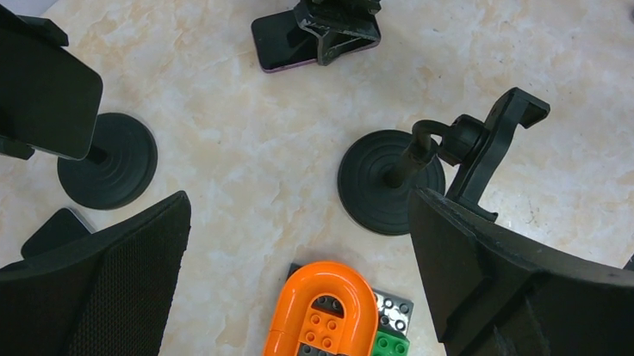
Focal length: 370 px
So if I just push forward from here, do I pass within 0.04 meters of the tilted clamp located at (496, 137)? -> no
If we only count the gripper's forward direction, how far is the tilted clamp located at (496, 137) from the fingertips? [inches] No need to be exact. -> 2 inches
